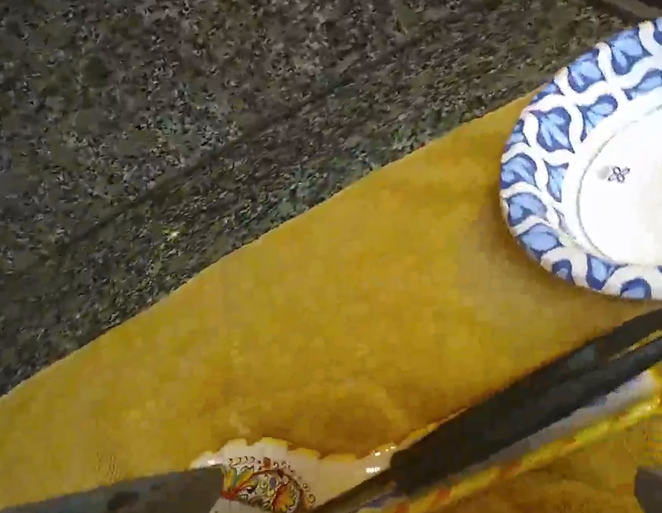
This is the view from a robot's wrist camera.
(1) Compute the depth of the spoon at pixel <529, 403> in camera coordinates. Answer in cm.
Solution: The camera is separated from the spoon at pixel <529, 403> by 21.2 cm.
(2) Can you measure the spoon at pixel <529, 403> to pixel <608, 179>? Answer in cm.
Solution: The straight-line distance between the spoon at pixel <529, 403> and pixel <608, 179> is 17.0 cm.
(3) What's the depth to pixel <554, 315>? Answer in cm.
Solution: Pixel <554, 315> sits 28.5 cm from the camera.
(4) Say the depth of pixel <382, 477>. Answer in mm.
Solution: Along the camera's viewing axis, pixel <382, 477> is 240 mm out.
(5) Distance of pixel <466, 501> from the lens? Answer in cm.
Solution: The camera is separated from pixel <466, 501> by 23.7 cm.
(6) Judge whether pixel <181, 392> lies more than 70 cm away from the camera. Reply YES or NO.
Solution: NO
